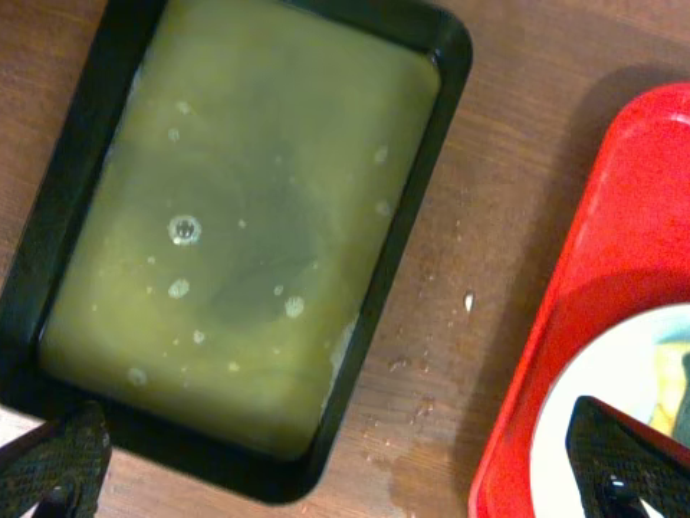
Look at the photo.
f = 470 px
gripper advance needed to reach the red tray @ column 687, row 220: 18.9 cm
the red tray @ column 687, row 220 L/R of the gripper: right
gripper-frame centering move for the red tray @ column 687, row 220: 20.8 cm to the right, then 2.9 cm down
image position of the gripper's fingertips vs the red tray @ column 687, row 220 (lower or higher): lower
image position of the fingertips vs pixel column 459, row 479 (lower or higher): higher
